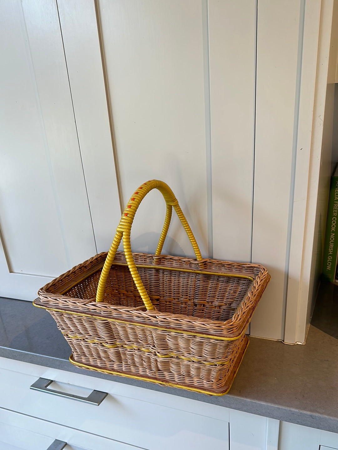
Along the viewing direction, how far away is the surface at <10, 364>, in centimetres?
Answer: approx. 98.8 centimeters
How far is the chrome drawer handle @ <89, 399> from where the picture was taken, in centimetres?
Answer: approx. 87.7 centimeters
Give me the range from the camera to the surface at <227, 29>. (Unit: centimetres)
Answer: approx. 76.8 centimeters
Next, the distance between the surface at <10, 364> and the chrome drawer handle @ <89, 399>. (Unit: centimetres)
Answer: approx. 23.7 centimeters
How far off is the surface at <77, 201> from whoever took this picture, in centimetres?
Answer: approx. 101.4 centimeters
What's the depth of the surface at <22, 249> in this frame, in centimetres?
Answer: approx. 113.8 centimeters
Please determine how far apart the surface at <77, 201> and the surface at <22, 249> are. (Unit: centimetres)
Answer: approx. 24.8 centimeters
